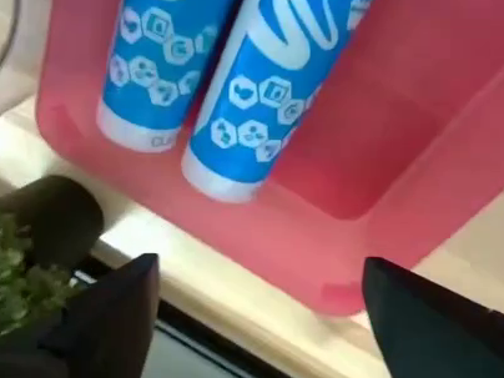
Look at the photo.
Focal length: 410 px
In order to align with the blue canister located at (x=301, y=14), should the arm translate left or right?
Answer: right
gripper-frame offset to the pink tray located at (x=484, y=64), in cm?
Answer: 10.5 to the right, then 5.4 up, then 9.9 forward
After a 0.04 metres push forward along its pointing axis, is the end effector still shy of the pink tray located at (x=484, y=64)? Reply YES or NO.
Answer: YES
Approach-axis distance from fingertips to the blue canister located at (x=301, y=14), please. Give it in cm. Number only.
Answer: 5.6
